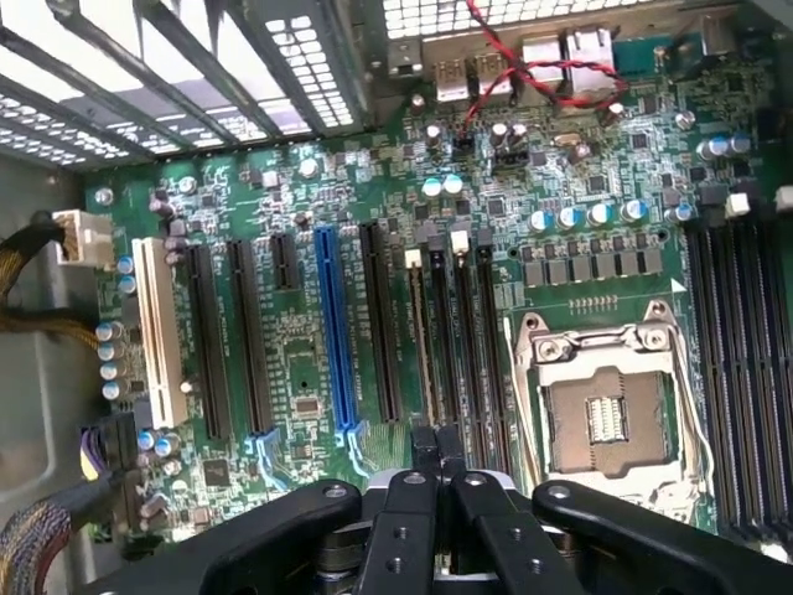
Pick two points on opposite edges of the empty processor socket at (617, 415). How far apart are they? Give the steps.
Physical size: about 7.4 cm
Edges: (523, 425), (695, 407)
Size in pixels = sqrt((695 - 523)^2 + (425 - 407)^2) = 173 px
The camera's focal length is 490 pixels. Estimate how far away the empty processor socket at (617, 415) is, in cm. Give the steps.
Distance from the camera = focal length * physical size / size in pixels = 490 * 7.4 / 173 = 21.0 cm
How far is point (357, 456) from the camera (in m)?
0.21
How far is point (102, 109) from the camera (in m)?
0.17
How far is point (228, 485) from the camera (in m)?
0.23
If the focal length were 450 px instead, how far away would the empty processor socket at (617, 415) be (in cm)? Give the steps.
Distance from the camera = focal length * physical size / size in pixels = 450 * 7.4 / 173 = 19.2 cm
